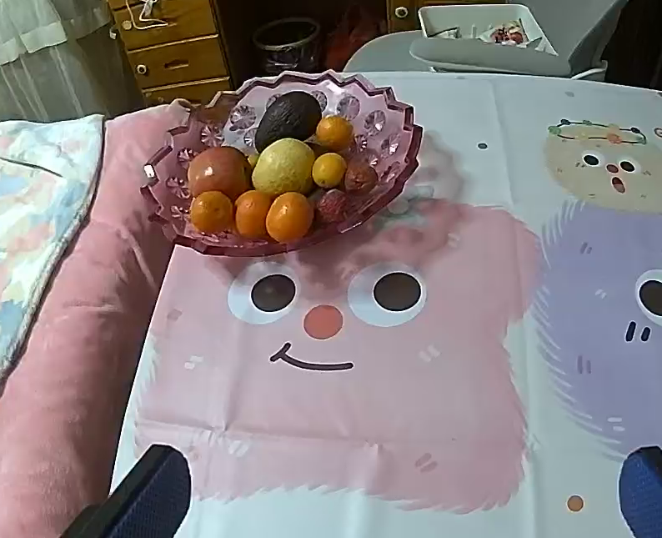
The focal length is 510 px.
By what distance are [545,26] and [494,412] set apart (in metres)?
0.828

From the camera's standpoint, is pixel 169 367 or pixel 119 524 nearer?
pixel 119 524

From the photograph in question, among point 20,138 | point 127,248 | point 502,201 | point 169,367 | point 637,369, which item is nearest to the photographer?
point 637,369

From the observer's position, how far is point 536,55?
65.2cm

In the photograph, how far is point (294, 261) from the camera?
1.612ft

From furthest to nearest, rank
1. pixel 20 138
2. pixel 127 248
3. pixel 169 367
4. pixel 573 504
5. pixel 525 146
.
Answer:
pixel 20 138 > pixel 127 248 > pixel 525 146 > pixel 169 367 > pixel 573 504

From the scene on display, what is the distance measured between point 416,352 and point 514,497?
142 mm

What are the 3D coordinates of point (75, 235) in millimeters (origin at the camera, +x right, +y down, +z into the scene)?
(-410, -58, 752)

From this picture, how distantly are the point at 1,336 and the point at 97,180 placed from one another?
30.9 cm

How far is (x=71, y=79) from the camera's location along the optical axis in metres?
1.413

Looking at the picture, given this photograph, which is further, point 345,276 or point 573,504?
point 345,276

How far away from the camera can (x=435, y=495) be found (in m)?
0.341

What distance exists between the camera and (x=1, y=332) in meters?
0.647

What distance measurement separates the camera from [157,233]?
798 mm

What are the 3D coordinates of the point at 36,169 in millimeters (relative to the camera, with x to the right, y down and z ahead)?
(-576, -198, 870)

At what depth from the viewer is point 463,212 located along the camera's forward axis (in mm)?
502

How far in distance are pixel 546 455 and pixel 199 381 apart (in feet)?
0.951

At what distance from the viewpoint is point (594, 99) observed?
1.979 feet

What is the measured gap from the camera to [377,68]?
105.1 cm

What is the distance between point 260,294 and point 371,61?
786 mm

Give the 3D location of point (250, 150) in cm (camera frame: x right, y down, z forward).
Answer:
(-9.4, -13.6, 57.7)

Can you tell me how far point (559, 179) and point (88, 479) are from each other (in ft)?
2.199

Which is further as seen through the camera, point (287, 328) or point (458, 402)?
point (287, 328)
